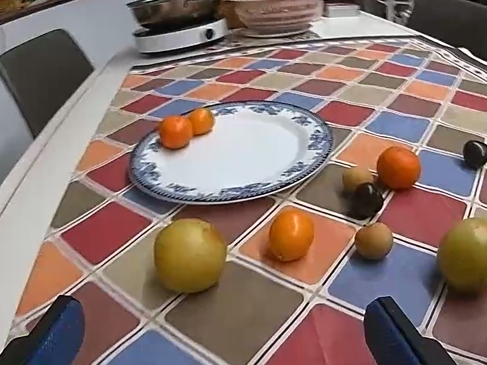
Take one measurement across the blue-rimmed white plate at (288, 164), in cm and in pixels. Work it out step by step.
Real size ≈ 21.4 cm
Opposite edges: (128, 170), (331, 134)
Apparent size = sqrt((331 - 128)^2 + (170 - 134)^2) = 206 px
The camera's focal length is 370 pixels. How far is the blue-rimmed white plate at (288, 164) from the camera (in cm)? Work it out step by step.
Depth = focal length * real size / apparent size = 370 * 21.4 / 206 = 38.4 cm
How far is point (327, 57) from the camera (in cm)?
64.5
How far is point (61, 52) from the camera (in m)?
0.94
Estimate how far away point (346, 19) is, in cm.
99.7
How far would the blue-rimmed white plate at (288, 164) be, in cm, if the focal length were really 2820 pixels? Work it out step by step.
Depth = focal length * real size / apparent size = 2820 * 21.4 / 206 = 293.0 cm
